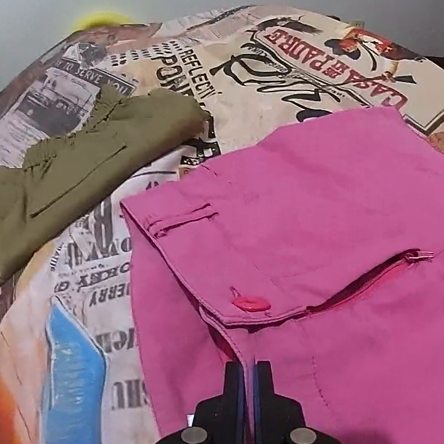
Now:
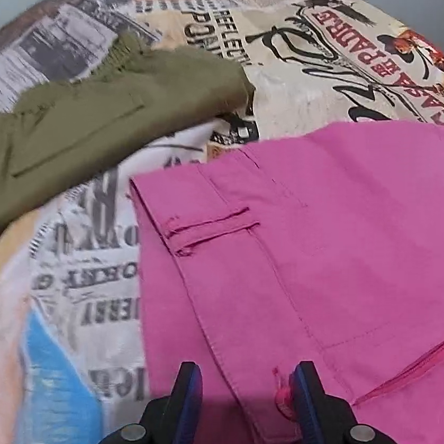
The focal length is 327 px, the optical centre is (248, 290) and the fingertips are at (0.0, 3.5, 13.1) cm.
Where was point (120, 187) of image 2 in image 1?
[114, 210]
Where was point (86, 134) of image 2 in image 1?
[84, 175]
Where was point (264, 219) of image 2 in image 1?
[222, 209]
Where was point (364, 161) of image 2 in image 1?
[306, 153]
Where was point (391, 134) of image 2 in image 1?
[332, 124]
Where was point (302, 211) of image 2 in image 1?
[255, 198]
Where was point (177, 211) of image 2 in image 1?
[153, 212]
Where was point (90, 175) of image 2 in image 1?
[91, 207]
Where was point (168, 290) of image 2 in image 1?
[152, 270]
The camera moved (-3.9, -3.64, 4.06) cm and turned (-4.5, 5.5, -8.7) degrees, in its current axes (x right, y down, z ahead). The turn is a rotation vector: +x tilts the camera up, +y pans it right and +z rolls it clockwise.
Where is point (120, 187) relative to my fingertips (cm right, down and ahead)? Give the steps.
Match in image 1: (114, 210)
Lens distortion: too large to triangulate
Depth by eye: about 18.5 cm
Right of the camera: about -8.0 cm
Down from the camera: about -6.4 cm
Offset = (right, down, depth) - fingertips = (-8.0, -6.4, 18.5) - (0.0, 3.5, 13.1) = (-8.0, -9.9, 5.4) cm
Between the fingers? no
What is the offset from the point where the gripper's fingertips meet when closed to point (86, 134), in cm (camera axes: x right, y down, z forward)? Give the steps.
Match in image 1: (84, 175)
Lens distortion: significant, but it mostly cancels in the depth
Corrected for the turn = (84, 175) rotated by (4.5, -5.5, 8.7) degrees = (59, 110)
Disparity in x = 59 - 86 = -27 px
Pixels from centre = 59 - 248 = -189 px
Depth = (focal length * move right - pixels from centre * move ahead) / disparity = (327 * (-3.9) - (-189) * 4.06) / (-27) = (-1275.3 - (-767.34)) / (-27) = -507.96 / (-27) = 18.8 cm
Right of the camera: about -11.3 cm
Down from the camera: about -10.9 cm
Offset = (right, down, depth) - fingertips = (-11.3, -10.9, 18.8) - (0.0, 3.5, 13.1) = (-11.3, -14.4, 5.7) cm
Between the fingers? no
